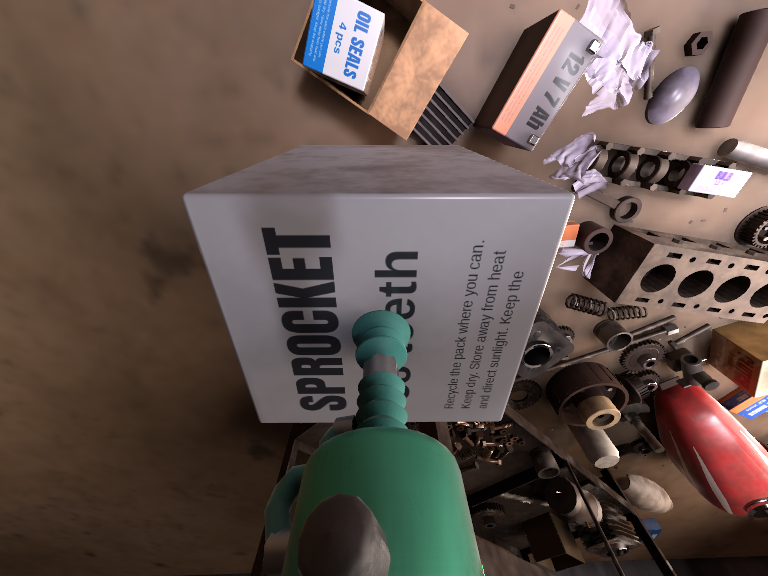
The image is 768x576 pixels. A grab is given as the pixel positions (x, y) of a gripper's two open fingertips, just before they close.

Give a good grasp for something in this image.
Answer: [[682, 60], [708, 27]]

